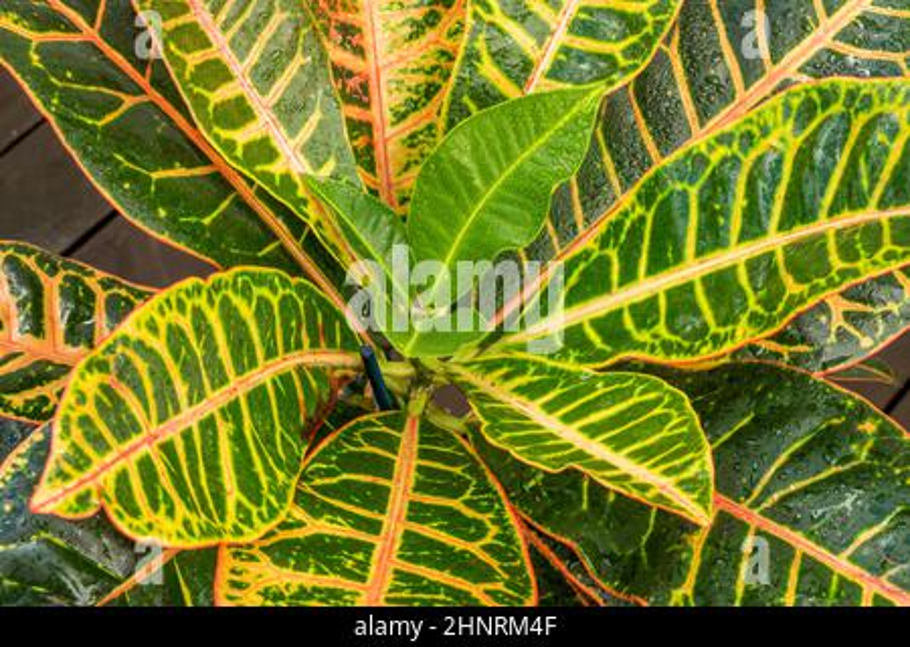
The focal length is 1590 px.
What is the direct line distance between point (x=168, y=557) and the green leaf at pixel (x=199, y=411)?
Estimated: 5 inches.

From the camera, how far is the green leaf at pixel (x=199, y=411)?
That's 27 inches.

Quick one: depth of point (x=615, y=322)?
It's about 31 inches away.

